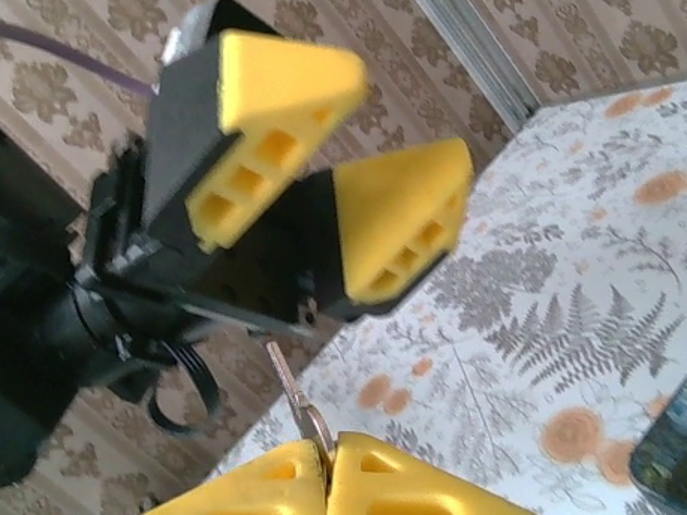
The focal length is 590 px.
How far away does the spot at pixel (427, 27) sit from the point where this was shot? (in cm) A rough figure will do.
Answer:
81 cm from the camera.
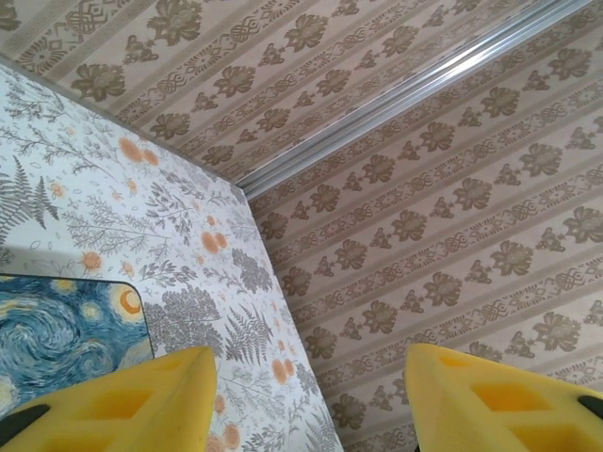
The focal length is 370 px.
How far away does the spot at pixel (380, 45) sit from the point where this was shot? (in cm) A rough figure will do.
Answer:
65 cm from the camera.
